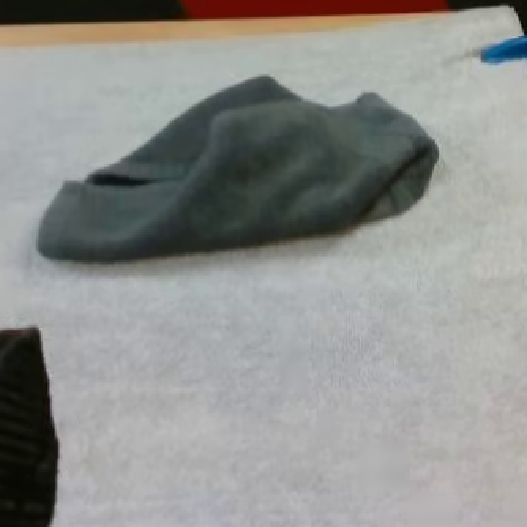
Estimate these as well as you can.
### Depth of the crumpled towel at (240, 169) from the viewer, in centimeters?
About 57.6 cm.

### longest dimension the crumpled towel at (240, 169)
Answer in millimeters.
Roughly 232 mm at its longest.

